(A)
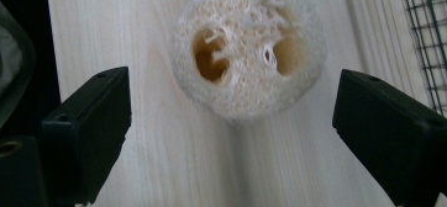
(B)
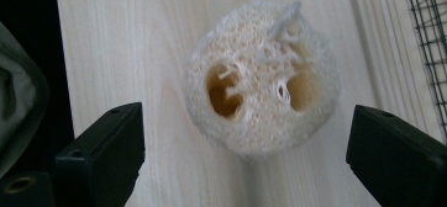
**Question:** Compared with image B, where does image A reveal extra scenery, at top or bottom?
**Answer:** bottom

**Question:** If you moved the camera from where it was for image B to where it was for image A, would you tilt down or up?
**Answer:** down

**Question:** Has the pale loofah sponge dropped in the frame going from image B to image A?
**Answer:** no

